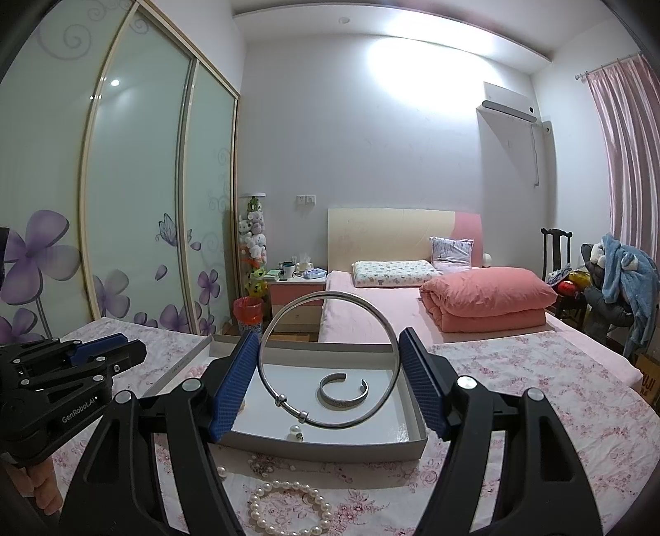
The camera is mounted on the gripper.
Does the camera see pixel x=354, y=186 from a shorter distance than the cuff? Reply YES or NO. NO
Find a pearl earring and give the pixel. x=295, y=431
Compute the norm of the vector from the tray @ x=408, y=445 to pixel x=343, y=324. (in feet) 4 feet
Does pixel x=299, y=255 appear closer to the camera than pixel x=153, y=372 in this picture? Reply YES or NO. NO
